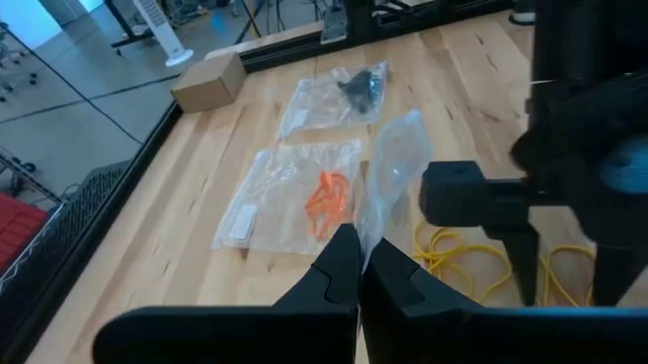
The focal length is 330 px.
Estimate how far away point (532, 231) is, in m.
0.205
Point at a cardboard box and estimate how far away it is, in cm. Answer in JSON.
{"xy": [206, 89], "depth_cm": 58.2}
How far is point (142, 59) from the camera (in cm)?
355.4
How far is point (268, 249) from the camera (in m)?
0.344
